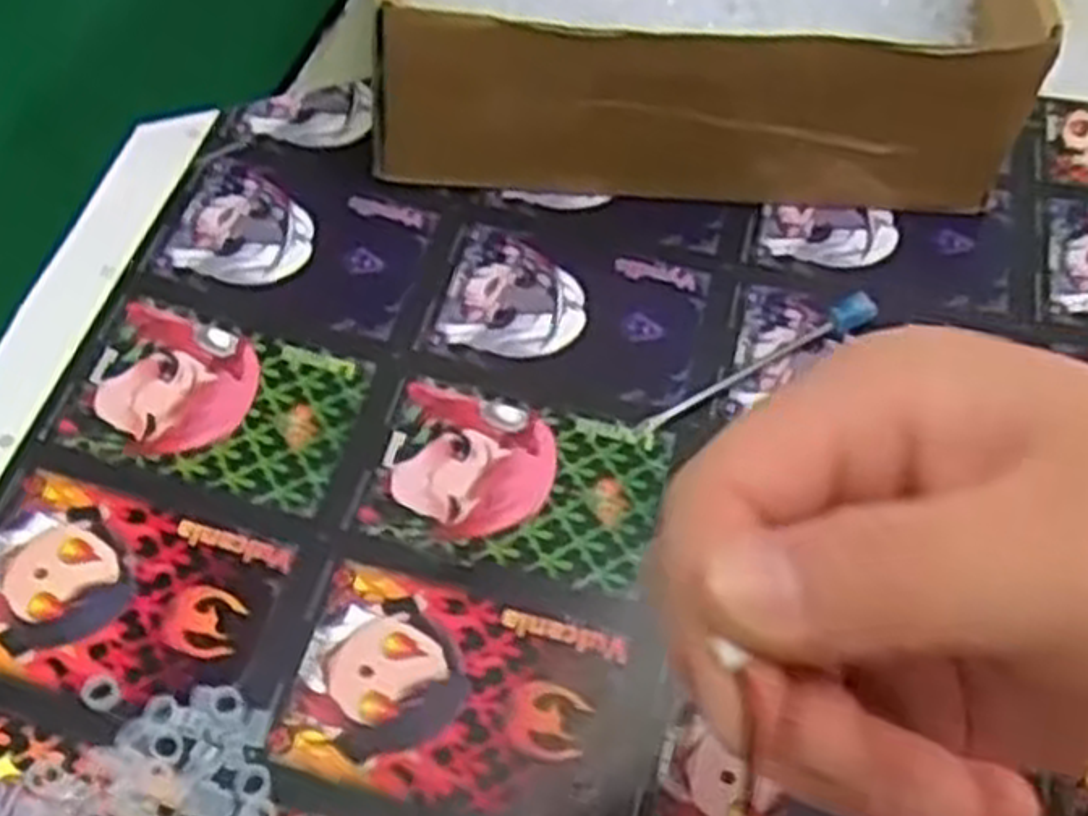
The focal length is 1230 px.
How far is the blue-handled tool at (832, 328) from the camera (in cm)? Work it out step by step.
Edges: (643, 437), (871, 298)
True size across the line of sight ≈ 8.0 cm
Apparent size = √((871 - 643)² + (437 - 298)²) = 267 px
Depth = focal length × true size / apparent size = 1230 × 8.0 / 267 = 36.9 cm
